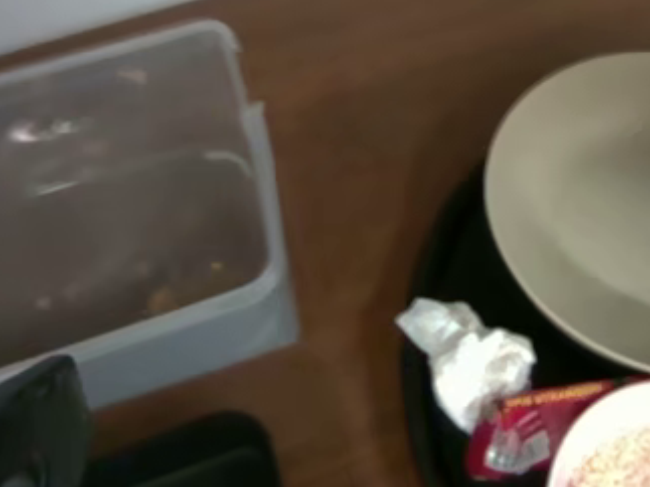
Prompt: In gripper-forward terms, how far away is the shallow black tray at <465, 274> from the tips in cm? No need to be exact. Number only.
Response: 24

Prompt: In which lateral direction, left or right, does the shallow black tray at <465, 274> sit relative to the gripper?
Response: right

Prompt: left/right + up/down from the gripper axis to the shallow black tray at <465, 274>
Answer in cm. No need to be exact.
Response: right by 3, down by 16

